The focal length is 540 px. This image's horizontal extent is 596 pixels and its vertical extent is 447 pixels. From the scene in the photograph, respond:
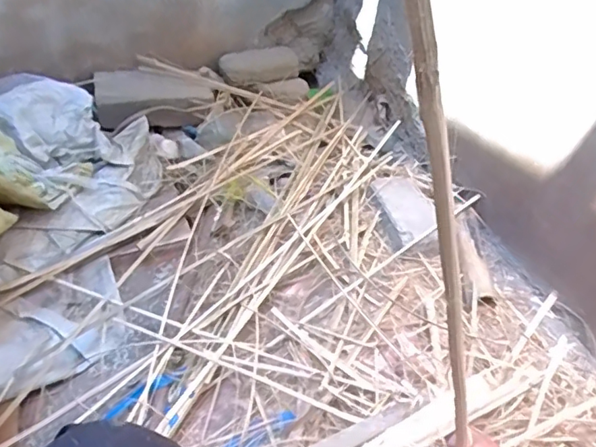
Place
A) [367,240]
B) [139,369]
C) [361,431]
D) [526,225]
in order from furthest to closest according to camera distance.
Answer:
[367,240] > [526,225] > [139,369] > [361,431]

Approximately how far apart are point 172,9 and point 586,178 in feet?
3.297

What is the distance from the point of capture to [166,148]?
1277 millimetres

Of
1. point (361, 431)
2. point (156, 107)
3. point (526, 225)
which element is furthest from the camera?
point (156, 107)

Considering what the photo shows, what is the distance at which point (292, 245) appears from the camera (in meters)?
1.069

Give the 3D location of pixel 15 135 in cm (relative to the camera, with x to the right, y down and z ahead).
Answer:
(-58.0, -18.1, 110.1)

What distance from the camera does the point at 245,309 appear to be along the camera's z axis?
3.117 ft

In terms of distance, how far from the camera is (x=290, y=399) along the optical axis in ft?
2.880

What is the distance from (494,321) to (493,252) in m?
0.181

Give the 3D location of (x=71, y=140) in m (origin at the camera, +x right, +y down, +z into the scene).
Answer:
(-0.501, -0.184, 1.184)

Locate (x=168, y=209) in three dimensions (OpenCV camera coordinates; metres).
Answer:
(-0.266, -0.030, 1.096)

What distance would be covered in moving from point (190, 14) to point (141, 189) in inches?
19.70

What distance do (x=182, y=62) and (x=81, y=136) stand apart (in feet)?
1.190

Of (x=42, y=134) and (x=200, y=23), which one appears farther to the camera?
(x=200, y=23)

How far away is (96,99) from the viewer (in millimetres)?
1231

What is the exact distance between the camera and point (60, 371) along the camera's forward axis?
34.82 inches

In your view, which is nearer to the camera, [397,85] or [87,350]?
[87,350]

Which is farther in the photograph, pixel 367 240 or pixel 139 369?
pixel 367 240

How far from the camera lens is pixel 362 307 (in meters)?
1.006

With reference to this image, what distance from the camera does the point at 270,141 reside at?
126.8 centimetres

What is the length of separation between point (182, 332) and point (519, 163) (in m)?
0.680

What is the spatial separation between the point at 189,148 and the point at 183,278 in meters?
0.377

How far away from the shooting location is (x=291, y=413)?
0.859 metres
